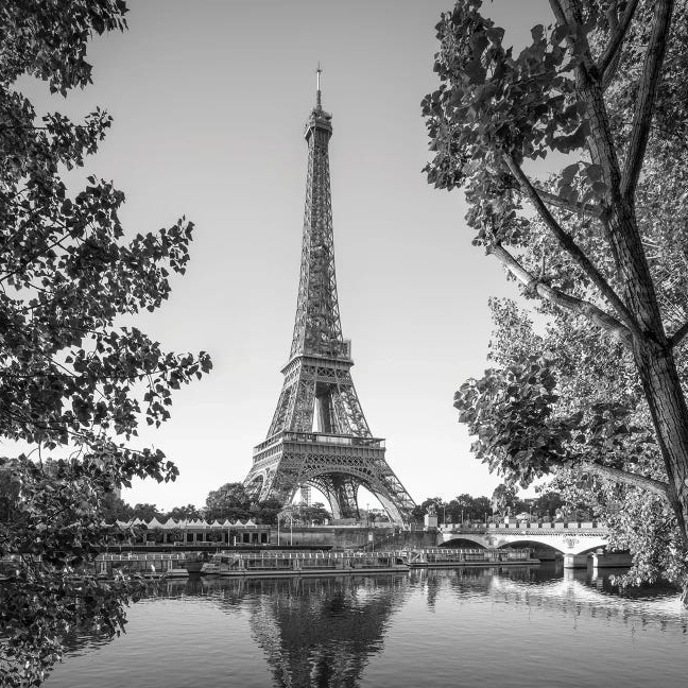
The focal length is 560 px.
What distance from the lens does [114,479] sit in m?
5.18

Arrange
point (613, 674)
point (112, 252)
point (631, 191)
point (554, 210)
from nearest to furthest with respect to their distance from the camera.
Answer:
1. point (631, 191)
2. point (112, 252)
3. point (554, 210)
4. point (613, 674)

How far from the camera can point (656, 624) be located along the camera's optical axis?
103 feet

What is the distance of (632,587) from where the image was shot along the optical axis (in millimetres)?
49971

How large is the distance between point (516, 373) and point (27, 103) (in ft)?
19.0

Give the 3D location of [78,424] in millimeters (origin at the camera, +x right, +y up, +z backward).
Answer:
(-2401, -725, -4915)

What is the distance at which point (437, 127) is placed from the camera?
16.5 feet

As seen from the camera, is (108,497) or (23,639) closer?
(23,639)

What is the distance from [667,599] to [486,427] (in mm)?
46239

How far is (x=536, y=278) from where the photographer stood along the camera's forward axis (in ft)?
16.4

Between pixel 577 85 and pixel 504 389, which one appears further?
pixel 504 389

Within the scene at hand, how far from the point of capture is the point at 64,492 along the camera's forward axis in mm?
5044

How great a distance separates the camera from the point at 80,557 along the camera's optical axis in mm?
4583

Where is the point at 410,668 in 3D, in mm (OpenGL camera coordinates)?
(2597, -12744, -21491)

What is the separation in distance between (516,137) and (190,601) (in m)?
39.5

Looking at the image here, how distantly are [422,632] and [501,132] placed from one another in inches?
1178

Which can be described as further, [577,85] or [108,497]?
[108,497]

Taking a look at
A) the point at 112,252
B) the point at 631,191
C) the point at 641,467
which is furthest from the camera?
the point at 641,467

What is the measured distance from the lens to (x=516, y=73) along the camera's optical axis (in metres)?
4.14

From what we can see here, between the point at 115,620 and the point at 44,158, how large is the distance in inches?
178

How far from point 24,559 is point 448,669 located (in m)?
21.1

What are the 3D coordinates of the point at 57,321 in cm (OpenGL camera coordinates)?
(-260, 20, -497)

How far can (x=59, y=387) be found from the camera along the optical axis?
4.42 metres
